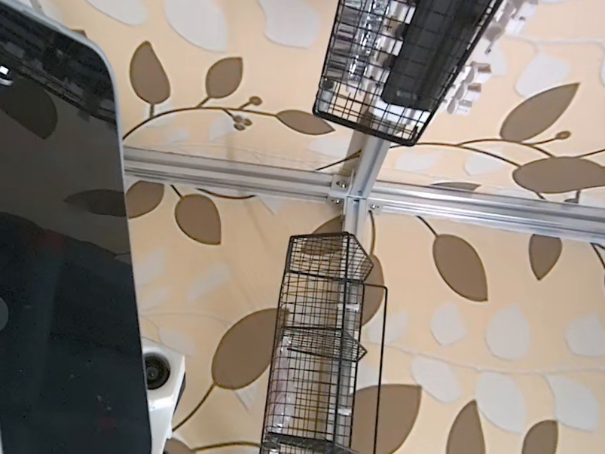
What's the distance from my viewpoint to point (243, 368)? Around 73.3 cm.
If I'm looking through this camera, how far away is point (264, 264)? Roughly 80.4 cm from the viewpoint.
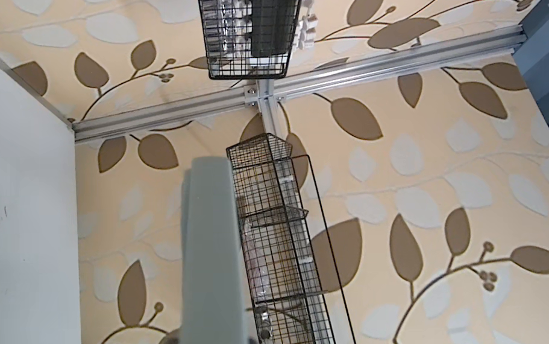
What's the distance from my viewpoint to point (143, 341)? Around 74.3 cm.
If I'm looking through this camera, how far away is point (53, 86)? Roughly 66.6 cm from the viewpoint.
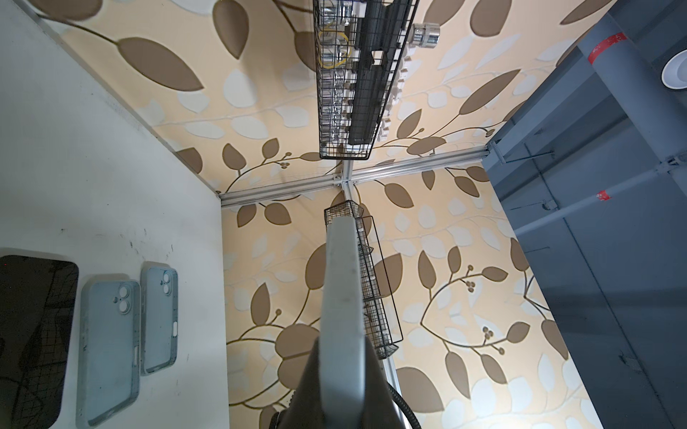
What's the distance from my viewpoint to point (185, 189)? Around 54.3 cm.
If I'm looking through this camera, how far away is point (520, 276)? Roughly 75.7 cm from the viewpoint.
